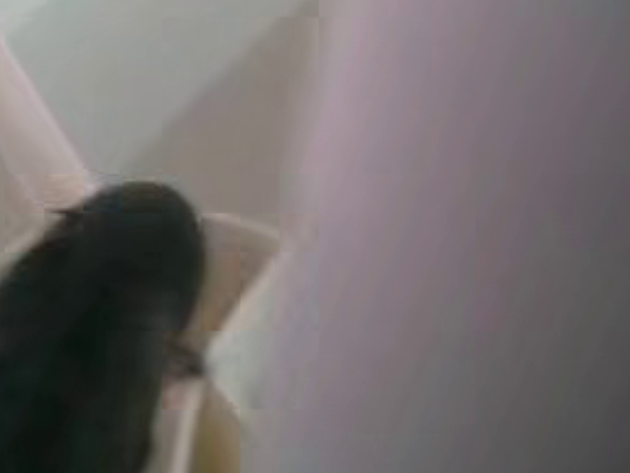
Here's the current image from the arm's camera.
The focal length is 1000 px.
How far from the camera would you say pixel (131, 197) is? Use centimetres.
8.8 centimetres
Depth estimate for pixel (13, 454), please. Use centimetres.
6.4 centimetres
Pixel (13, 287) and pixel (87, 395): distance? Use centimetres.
1.1 centimetres
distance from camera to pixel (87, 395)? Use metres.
0.070 metres
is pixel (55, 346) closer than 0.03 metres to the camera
no
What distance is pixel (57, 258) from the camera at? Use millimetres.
79 millimetres
